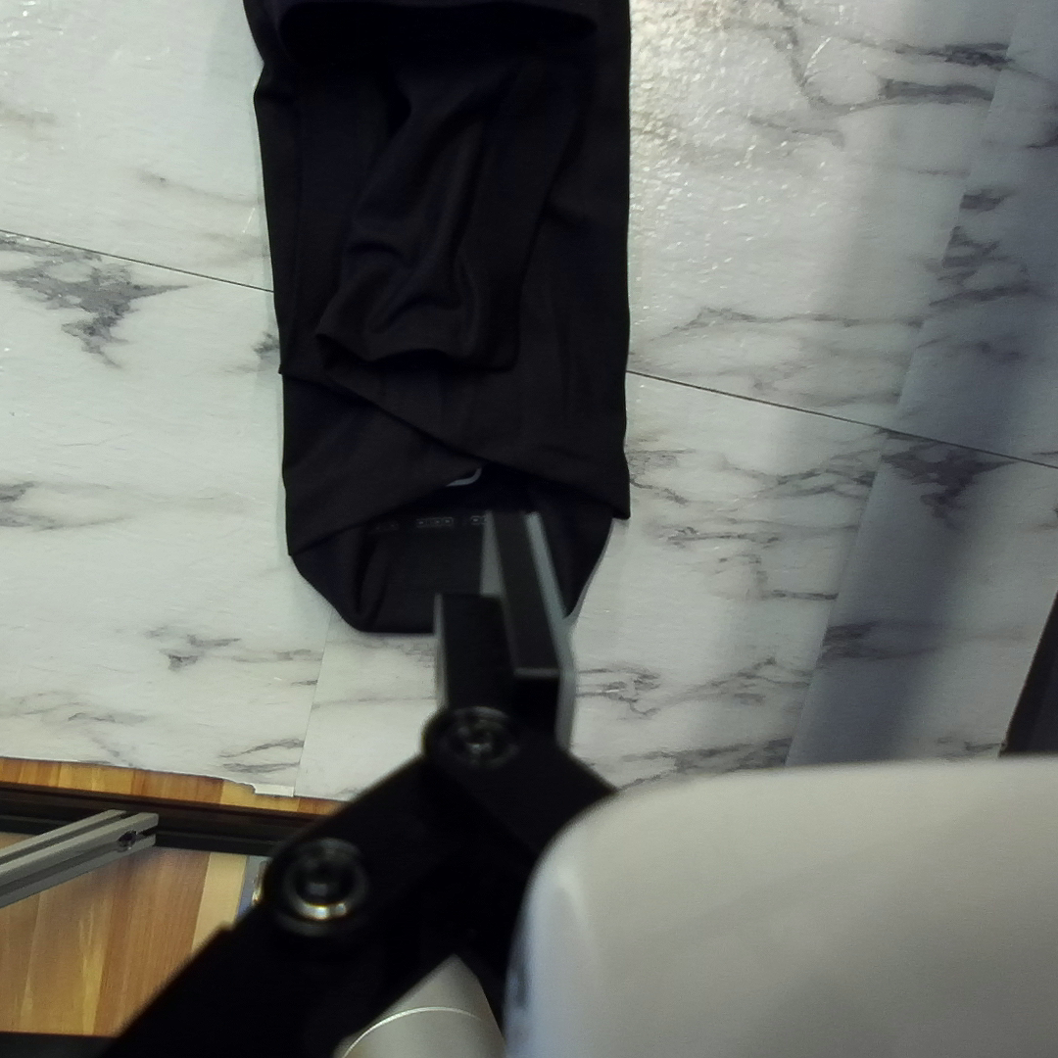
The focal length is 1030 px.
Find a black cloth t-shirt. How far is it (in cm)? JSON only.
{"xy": [440, 104], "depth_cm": 47.8}
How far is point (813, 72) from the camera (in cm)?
55.5
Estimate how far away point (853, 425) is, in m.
0.609
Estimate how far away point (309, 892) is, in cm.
9.3
